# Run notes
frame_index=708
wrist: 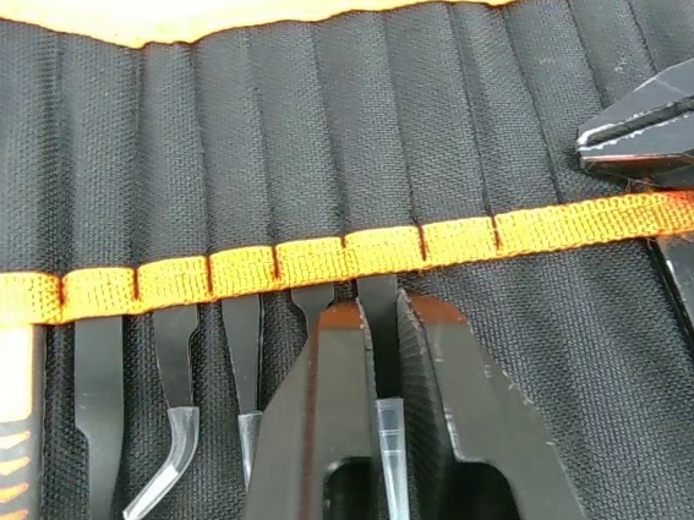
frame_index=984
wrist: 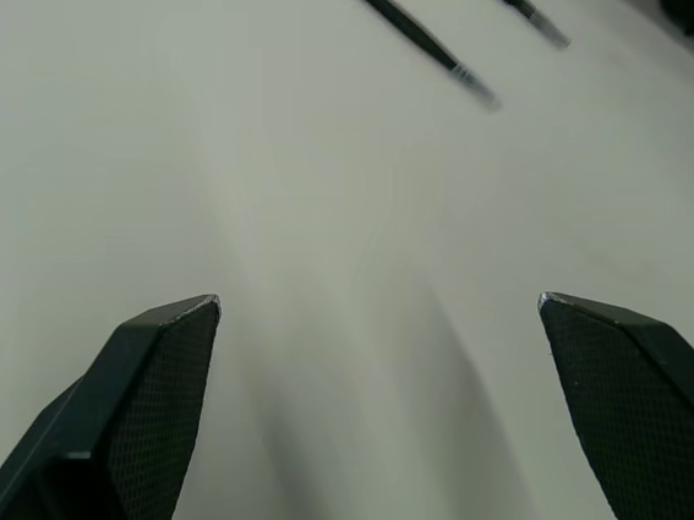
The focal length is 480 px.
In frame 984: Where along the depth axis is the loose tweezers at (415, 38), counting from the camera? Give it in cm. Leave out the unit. 20.4
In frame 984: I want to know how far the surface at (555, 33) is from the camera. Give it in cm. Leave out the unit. 21.6
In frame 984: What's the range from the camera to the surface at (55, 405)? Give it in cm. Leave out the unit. 6.1
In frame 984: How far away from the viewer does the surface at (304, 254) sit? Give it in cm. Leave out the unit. 14.4
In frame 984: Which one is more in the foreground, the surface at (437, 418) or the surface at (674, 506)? surface at (674, 506)
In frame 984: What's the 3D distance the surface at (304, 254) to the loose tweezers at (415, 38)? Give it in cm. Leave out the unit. 11.8
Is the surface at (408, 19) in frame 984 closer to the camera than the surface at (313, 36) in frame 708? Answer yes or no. no
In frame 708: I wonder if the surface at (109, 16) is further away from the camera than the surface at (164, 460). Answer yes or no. yes
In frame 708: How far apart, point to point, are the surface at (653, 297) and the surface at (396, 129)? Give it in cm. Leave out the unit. 7.0
